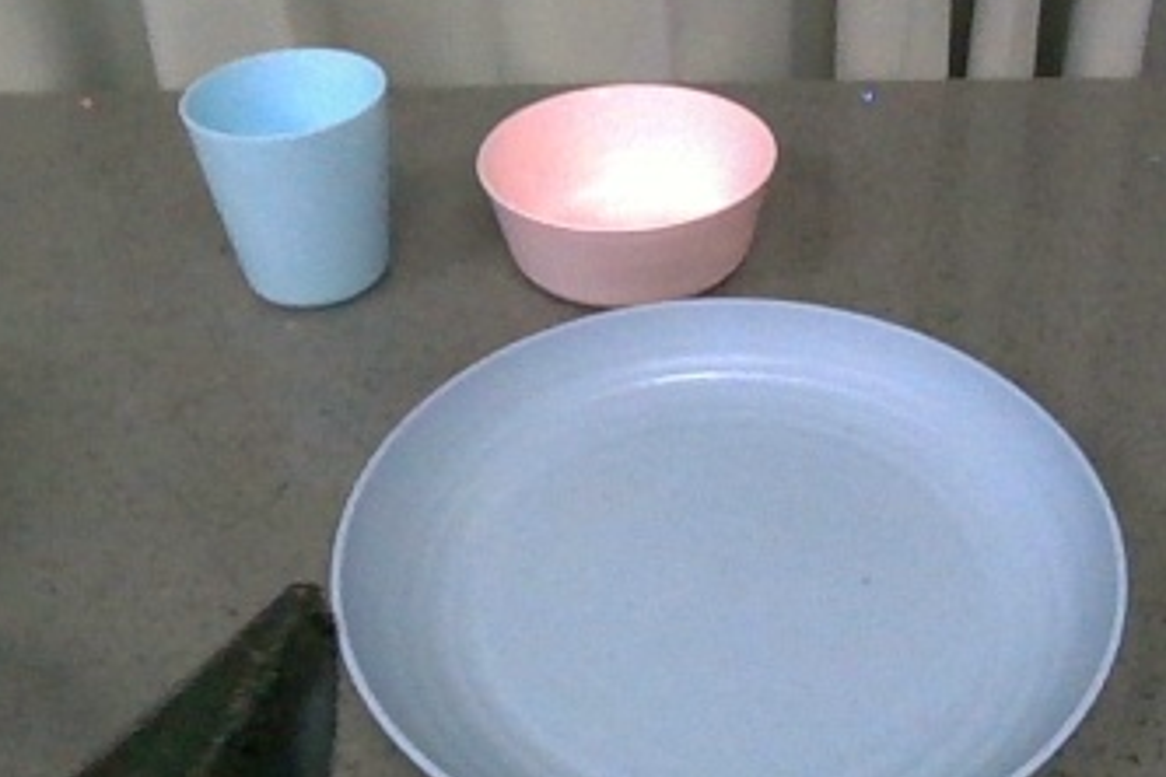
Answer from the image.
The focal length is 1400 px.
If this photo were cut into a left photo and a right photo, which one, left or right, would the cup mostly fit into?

left

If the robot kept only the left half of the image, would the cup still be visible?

yes

